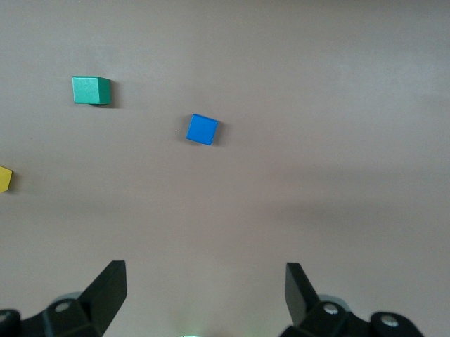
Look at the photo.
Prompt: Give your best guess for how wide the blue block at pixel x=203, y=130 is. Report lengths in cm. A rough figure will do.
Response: around 6 cm

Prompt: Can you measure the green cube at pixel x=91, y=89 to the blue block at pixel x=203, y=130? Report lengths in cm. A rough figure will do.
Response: around 22 cm

